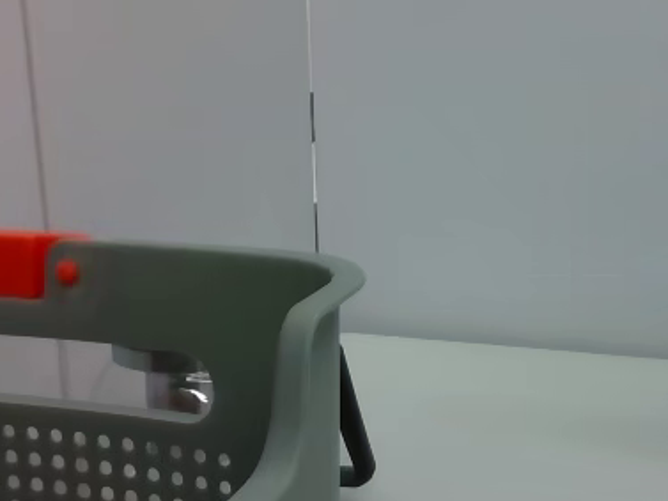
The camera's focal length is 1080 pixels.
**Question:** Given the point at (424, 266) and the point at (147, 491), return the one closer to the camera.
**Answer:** point at (147, 491)

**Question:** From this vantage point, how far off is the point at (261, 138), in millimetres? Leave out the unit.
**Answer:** 969

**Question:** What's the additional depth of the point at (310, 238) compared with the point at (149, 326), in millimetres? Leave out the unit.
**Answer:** 592

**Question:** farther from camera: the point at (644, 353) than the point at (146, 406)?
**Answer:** Yes.

